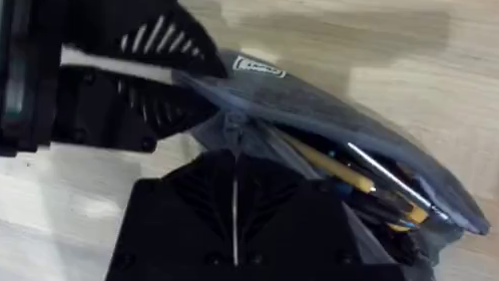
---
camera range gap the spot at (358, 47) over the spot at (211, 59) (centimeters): 6.7
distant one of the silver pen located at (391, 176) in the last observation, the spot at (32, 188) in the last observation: spot at (32, 188) in the last observation
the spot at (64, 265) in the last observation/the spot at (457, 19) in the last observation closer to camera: spot at (457, 19) in the last observation
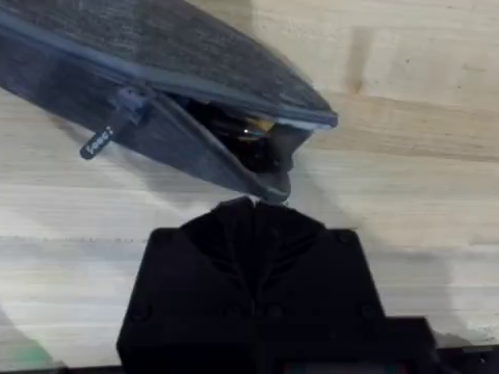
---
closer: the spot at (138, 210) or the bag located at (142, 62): bag located at (142, 62)
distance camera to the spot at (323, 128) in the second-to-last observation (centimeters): 22.3
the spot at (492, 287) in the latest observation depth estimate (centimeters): 42.4
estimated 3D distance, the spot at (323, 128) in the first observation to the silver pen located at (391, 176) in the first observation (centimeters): 7.7
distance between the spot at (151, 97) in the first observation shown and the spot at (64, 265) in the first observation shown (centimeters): 24.8
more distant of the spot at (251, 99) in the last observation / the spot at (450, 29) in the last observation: spot at (450, 29) in the last observation
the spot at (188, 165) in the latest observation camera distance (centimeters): 22.5
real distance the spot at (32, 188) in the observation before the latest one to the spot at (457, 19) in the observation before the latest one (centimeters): 39.4
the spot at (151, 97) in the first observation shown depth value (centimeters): 20.3
